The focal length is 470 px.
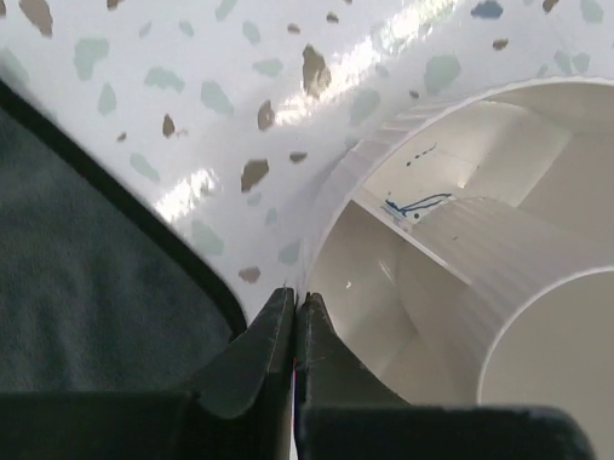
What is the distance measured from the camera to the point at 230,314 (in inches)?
9.75

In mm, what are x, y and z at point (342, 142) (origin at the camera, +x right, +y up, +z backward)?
(18, 44, -238)

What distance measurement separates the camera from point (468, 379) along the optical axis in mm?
143

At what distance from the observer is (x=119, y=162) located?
0.236 m

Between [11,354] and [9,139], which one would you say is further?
[11,354]

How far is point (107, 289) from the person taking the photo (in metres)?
0.243

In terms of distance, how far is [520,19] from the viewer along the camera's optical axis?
230 mm

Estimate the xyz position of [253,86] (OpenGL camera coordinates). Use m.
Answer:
(-0.026, 0.071, -0.232)

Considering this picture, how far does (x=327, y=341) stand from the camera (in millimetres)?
98

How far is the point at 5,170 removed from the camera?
230mm

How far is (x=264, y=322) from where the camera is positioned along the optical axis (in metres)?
0.111

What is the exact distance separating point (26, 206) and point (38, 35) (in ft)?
0.268

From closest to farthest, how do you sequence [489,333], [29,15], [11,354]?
[489,333], [29,15], [11,354]

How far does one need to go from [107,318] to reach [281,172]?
4.61 inches

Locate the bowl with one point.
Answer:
(414, 121)

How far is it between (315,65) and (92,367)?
19.3 centimetres

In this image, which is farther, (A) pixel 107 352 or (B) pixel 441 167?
(A) pixel 107 352
